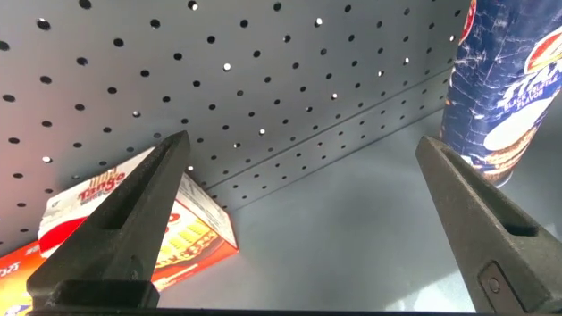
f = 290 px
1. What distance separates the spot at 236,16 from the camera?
The spot at 236,16 lies at roughly 0.188 metres from the camera.
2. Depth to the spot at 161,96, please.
The estimated depth of the spot at 161,96 from the camera is 0.209 metres.
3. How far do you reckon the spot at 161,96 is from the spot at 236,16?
Straight-line distance, the spot at 161,96 to the spot at 236,16: 0.077 metres.
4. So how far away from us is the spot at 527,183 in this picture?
From the lens, the spot at 527,183 is about 0.269 metres away.
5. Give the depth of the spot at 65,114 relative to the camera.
Relative to the camera, the spot at 65,114 sits at a depth of 0.193 metres.
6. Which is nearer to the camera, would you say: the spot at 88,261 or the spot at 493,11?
In the comparison between the spot at 88,261 and the spot at 493,11, the closer to the camera is the spot at 88,261.
